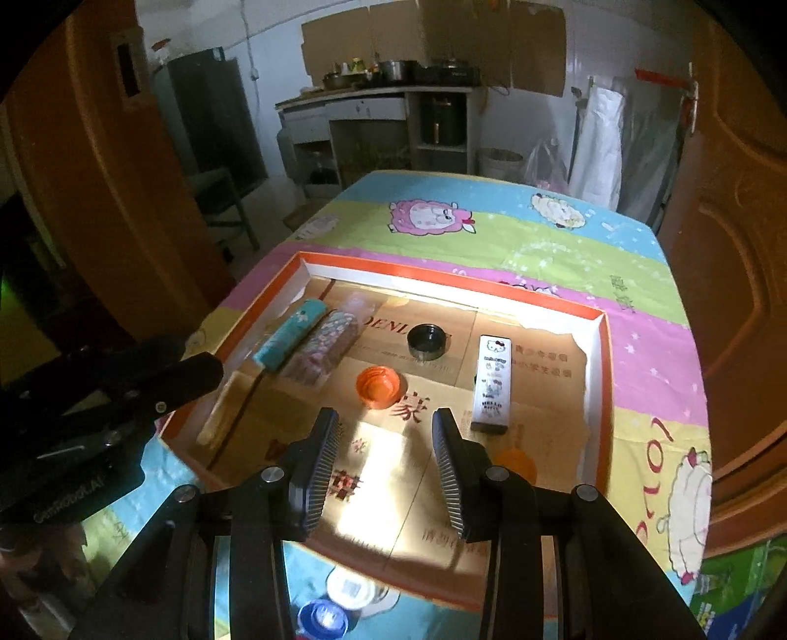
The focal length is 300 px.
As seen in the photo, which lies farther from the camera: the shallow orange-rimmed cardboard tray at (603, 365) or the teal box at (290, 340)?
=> The teal box.
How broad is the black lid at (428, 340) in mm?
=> Roughly 31 mm.
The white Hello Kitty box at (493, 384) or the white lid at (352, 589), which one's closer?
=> The white lid.
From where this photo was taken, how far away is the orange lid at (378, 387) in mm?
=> Roughly 212 mm.
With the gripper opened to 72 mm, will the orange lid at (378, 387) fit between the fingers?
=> Yes.
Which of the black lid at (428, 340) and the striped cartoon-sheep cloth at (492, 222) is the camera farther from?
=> The striped cartoon-sheep cloth.
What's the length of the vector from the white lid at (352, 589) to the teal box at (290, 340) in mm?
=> Roughly 194 mm.
